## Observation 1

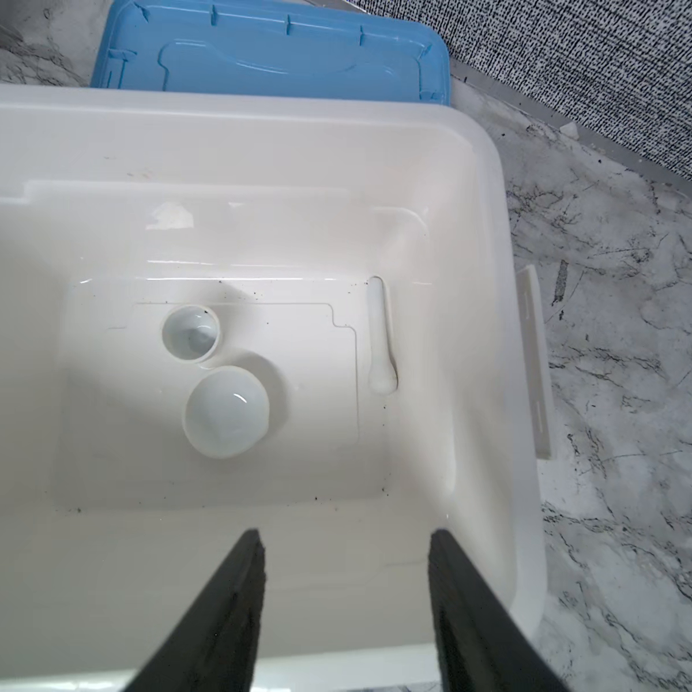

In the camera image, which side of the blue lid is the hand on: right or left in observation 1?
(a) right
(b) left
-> a
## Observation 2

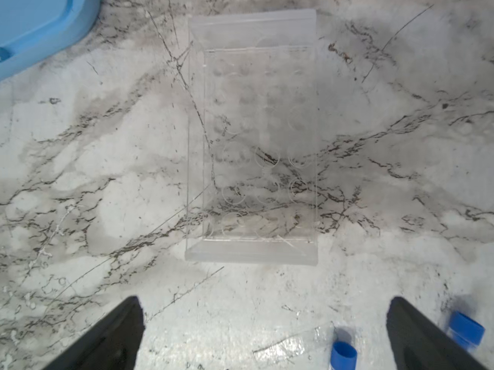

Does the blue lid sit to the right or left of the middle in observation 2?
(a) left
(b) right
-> b
